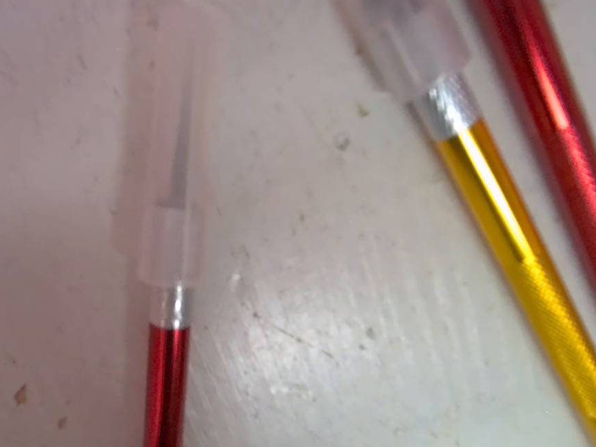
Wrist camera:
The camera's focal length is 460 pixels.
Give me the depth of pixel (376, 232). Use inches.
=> 3.8 inches
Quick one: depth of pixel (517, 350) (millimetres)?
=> 113 millimetres
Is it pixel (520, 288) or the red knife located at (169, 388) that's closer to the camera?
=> the red knife located at (169, 388)
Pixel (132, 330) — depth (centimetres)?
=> 8.1 centimetres
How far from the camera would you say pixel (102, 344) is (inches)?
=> 3.1 inches
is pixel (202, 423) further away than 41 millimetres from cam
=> yes
